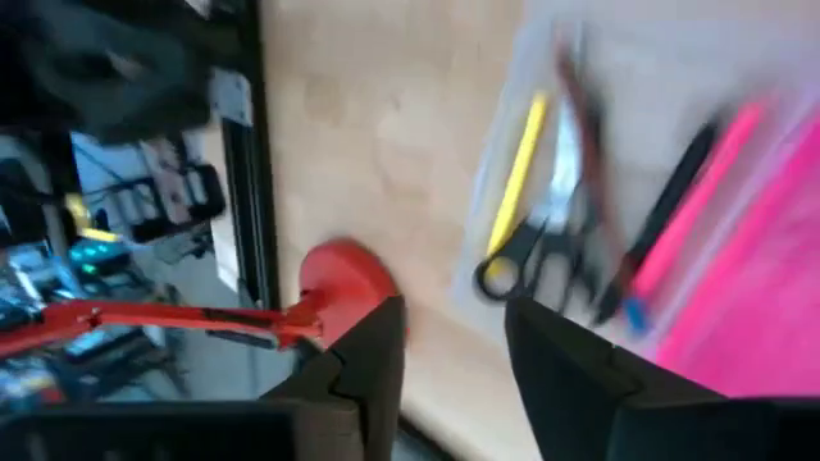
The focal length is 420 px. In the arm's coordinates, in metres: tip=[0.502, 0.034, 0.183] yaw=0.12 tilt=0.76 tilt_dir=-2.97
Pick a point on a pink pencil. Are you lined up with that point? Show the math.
Pink pencil: pixel (704, 197)
Spot straight below the gripper: (652, 181)
Offset right in the image ≈ 0.026 m
Offset up in the image ≈ -0.004 m
Image right, in the arm's axes = (cos(yaw), sin(yaw)) = (cos(0.12), sin(0.12)) = (0.993, 0.120)
Image up, in the arm's axes = (-sin(yaw), cos(yaw)) = (-0.120, 0.993)
Move = offset right × image right + offset up × image up = 0.026 × (0.993, 0.120) + (-0.004) × (-0.120, 0.993) = (0.026, -0.001) m
Target = tip + move = (0.502, 0.034) + (0.026, -0.001) = (0.528, 0.033) m
Distance to move = √(0.026² + (-0.001)²) = 0.026 m
Lined up (within 0.02 m)? 0.026 ≥ 0.02, so no
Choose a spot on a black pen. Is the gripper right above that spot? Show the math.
Black pen: pixel (669, 192)
Spot straight below the gripper: (652, 181)
Offset right in the image ≈ 0.011 m
Offset up in the image ≈ -0.004 m
Image right, in the arm's axes = (cos(yaw), sin(yaw)) = (cos(0.12), sin(0.12)) = (0.993, 0.120)
Image up, in the arm's axes = (-sin(yaw), cos(yaw)) = (-0.120, 0.993)
Move = offset right × image right + offset up × image up = 0.011 × (0.993, 0.120) + (-0.004) × (-0.120, 0.993) = (0.011, -0.003) m
Target = tip + move = (0.502, 0.034) + (0.011, -0.003) = (0.513, 0.031) m
Distance to move = √(0.011² + (-0.003)²) = 0.011 m
Lined up (within 0.02 m)? 0.011 < 0.02, so yes
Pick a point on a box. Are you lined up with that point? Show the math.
Box: pixel (718, 77)
Spot straight below the gripper: (652, 181)
Offset right in the image ≈ 0.019 m
Offset up in the image ≈ 0.054 m
Image right, in the arm's axes = (cos(yaw), sin(yaw)) = (cos(0.12), sin(0.12)) = (0.993, 0.120)
Image up, in the arm's axes = (-sin(yaw), cos(yaw)) = (-0.120, 0.993)
Move = offset right × image right + offset up × image up = 0.019 × (0.993, 0.120) + 0.054 × (-0.120, 0.993) = (0.012, 0.056) m
Target = tip + move = (0.502, 0.034) + (0.012, 0.056) = (0.514, 0.090) m
Distance to move = √(0.012² + 0.056²) = 0.057 m
Lined up (within 0.02 m)? 0.057 ≥ 0.02, so no
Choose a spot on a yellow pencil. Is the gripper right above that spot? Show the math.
Yellow pencil: pixel (519, 168)
Spot straight below the gripper: (652, 181)
Offset right in the image ≈ -0.079 m
Offset up in the image ≈ -0.004 m
Image right, in the arm's axes = (cos(yaw), sin(yaw)) = (cos(0.12), sin(0.12)) = (0.993, 0.120)
Image up, in the arm's axes = (-sin(yaw), cos(yaw)) = (-0.120, 0.993)
Move = offset right × image right + offset up × image up = -0.079 × (0.993, 0.120) + (-0.004) × (-0.120, 0.993) = (-0.078, -0.013) m
Target = tip + move = (0.502, 0.034) + (-0.078, -0.013) = (0.424, 0.021) m
Distance to move = √((-0.078)² + (-0.013)²) = 0.079 m
Lined up (within 0.02 m)? 0.079 ≥ 0.02, so no
